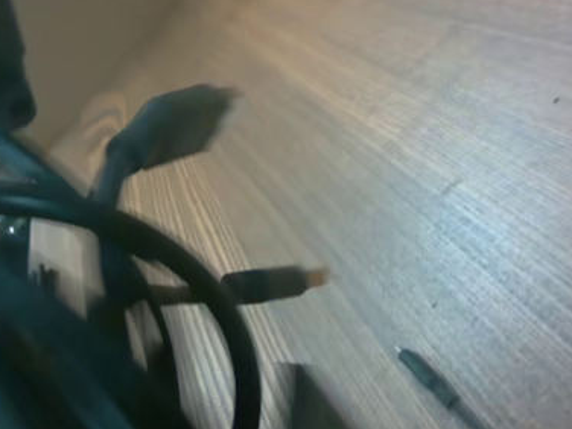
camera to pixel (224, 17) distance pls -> Roughly 648 mm from the viewpoint.
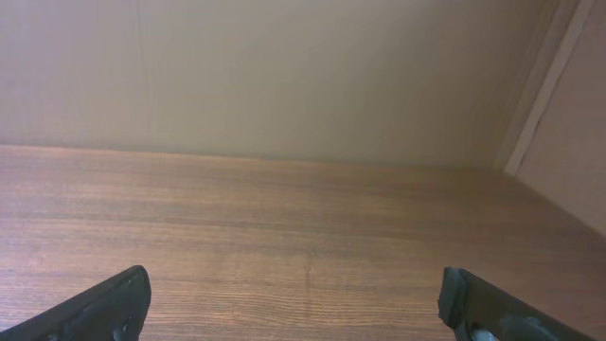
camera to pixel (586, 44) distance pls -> Roughly 518 mm from the viewpoint.
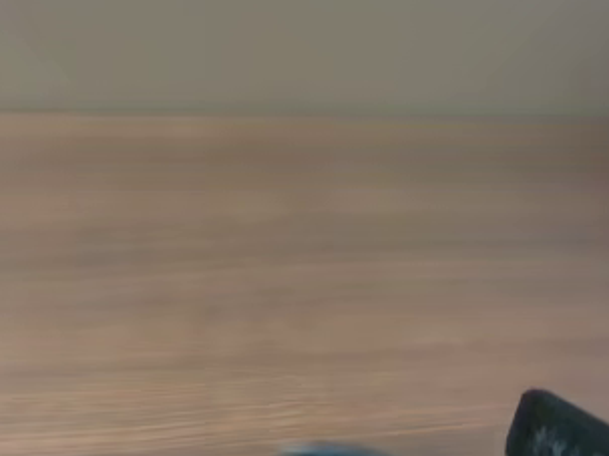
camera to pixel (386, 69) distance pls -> Roughly 662 mm from the viewpoint.
